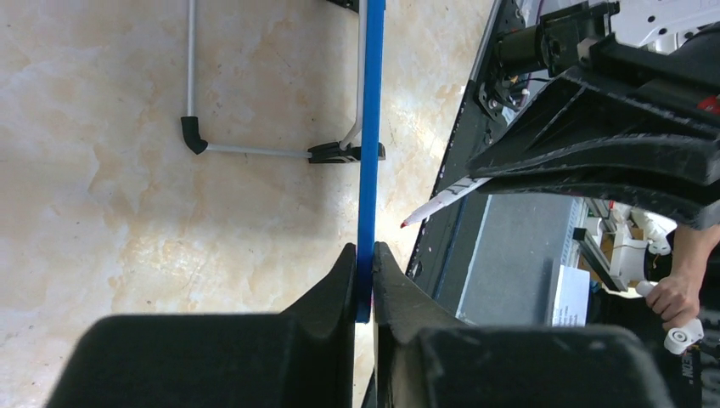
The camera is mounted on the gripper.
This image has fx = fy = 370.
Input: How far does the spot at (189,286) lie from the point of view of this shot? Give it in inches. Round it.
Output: The spot at (189,286) sits about 10 inches away.
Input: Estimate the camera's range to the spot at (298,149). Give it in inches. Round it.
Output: That's 12 inches.
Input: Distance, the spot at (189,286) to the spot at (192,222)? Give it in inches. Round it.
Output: About 2 inches, straight-line.
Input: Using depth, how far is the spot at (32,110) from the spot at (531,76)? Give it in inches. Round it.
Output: 25 inches
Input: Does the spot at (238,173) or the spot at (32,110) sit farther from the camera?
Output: It would be the spot at (238,173).
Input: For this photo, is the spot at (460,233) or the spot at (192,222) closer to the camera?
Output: The spot at (192,222) is nearer.
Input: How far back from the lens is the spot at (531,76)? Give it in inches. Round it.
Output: Roughly 24 inches.
